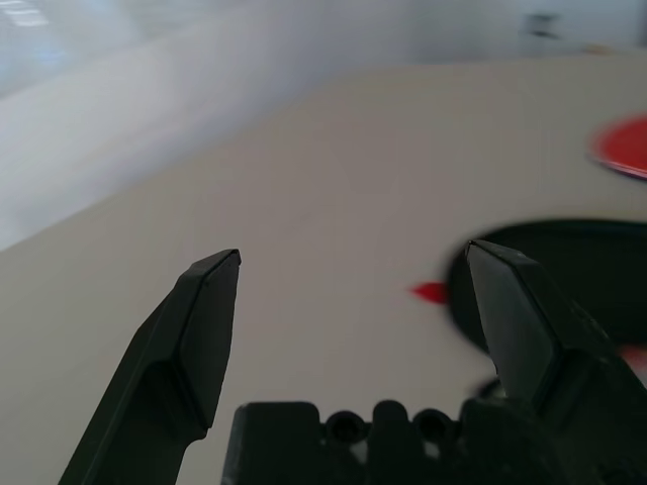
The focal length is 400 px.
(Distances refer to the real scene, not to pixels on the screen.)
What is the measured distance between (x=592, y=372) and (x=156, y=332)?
8.3 centimetres

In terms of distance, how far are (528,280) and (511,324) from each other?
0.037 ft

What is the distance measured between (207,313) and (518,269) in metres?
0.075

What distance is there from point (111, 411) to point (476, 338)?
1.023ft

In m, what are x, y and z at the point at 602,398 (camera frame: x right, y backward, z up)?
(0.048, -0.068, -0.027)

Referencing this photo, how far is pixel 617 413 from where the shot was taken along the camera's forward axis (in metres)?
0.065

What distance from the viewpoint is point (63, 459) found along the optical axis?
341 mm

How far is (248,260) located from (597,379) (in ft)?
1.582

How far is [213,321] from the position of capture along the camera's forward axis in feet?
0.329

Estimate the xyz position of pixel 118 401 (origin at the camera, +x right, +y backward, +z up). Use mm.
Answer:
(-36, -69, -27)

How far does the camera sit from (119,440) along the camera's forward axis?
66 mm

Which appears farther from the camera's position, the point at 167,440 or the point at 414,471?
the point at 167,440

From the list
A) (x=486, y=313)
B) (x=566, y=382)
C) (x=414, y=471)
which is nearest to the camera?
(x=414, y=471)

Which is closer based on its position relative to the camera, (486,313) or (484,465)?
(484,465)

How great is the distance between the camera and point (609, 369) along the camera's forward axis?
6.8cm

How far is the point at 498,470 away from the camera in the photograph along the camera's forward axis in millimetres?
56

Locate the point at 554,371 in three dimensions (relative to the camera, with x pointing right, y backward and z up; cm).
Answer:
(4.4, -7.5, -2.4)

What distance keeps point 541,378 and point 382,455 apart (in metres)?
0.041

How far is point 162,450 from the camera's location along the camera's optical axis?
79mm

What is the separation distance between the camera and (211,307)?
0.326 ft

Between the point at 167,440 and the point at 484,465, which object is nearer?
the point at 484,465

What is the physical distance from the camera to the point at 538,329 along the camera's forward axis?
80mm

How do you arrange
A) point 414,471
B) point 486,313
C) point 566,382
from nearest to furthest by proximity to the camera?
1. point 414,471
2. point 566,382
3. point 486,313
